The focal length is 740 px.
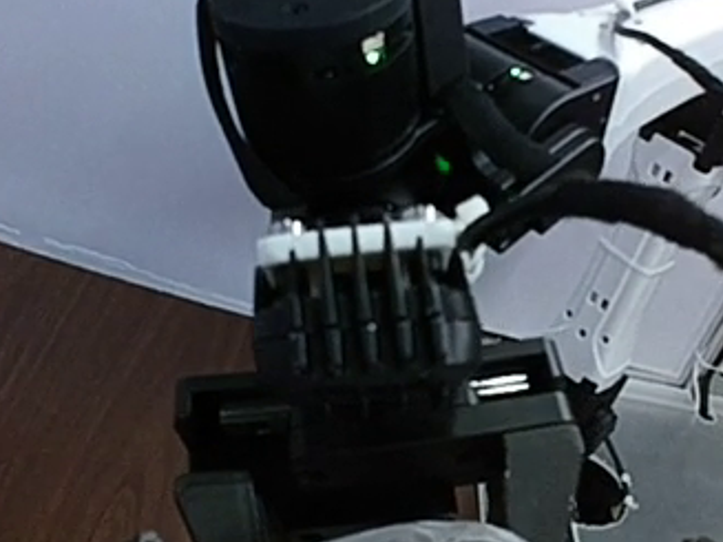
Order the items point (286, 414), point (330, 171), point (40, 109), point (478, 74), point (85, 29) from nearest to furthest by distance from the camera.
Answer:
point (286, 414) → point (330, 171) → point (478, 74) → point (85, 29) → point (40, 109)

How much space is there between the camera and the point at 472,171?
0.243 metres

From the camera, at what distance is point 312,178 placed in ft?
0.679

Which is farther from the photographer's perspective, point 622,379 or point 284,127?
point 622,379

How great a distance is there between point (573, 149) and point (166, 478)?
1.407 feet

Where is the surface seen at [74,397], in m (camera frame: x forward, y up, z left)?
(0.594, -0.109, 0.242)

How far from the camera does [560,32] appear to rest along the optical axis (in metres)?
0.303

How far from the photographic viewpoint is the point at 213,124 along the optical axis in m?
0.717

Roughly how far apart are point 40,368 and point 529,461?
545 millimetres

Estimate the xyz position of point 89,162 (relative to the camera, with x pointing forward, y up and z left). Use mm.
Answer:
(747, 110, 288)

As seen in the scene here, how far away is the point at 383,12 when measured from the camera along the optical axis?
0.585 ft

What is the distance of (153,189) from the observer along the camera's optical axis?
755mm

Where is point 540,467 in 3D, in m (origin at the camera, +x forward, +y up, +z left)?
(0.169, -0.047, -0.042)

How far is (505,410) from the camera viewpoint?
0.175 m

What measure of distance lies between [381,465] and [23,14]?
0.681 meters

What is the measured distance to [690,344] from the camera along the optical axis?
805mm

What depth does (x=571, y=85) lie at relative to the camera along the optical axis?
266mm

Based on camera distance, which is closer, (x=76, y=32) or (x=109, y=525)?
(x=109, y=525)

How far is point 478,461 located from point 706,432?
2.339ft

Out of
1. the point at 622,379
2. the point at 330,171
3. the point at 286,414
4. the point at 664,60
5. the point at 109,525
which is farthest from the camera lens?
the point at 622,379

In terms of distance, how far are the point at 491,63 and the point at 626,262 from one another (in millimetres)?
275

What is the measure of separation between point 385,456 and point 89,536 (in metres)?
0.400

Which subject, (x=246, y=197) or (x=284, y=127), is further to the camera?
(x=246, y=197)
